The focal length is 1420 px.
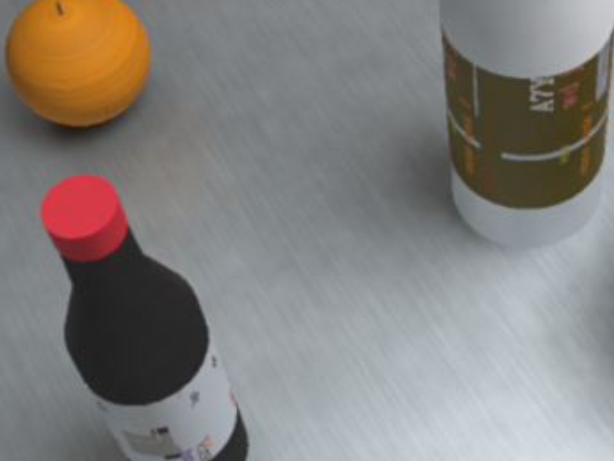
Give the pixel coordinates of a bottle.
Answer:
[527, 4]

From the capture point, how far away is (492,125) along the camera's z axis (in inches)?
28.13

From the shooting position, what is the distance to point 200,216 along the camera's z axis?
0.843m

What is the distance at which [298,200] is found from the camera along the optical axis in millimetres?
841

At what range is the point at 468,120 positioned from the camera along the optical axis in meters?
0.726

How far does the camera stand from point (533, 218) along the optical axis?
776 millimetres
